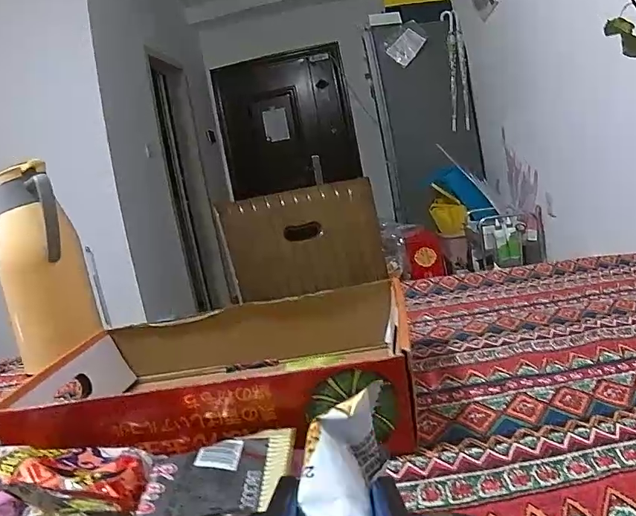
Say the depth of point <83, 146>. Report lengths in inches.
110.3 in
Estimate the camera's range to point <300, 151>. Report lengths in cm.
492.3 cm
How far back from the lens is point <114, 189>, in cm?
282.9 cm
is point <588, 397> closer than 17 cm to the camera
no
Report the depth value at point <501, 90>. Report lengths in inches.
91.0 in
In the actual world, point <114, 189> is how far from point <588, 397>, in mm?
2823 mm
